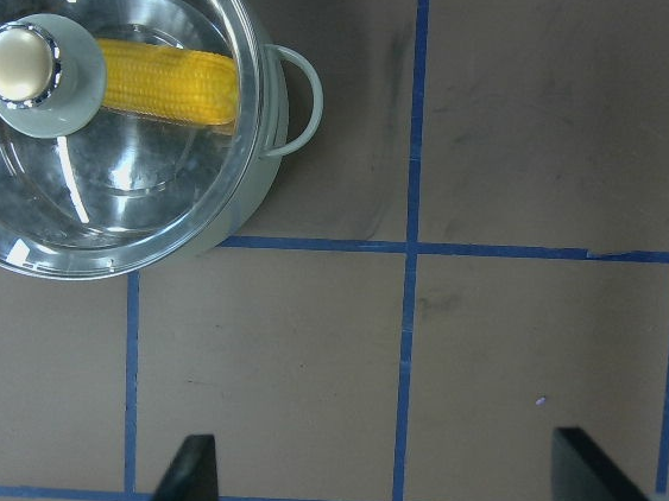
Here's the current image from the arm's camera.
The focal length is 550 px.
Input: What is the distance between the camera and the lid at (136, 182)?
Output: 431 millimeters
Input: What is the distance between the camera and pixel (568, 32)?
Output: 457 millimeters
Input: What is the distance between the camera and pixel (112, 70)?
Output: 379 millimeters
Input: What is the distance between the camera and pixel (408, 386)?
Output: 492 millimeters
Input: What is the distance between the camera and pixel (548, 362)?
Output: 486 millimeters
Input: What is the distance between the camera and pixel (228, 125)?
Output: 397 millimeters
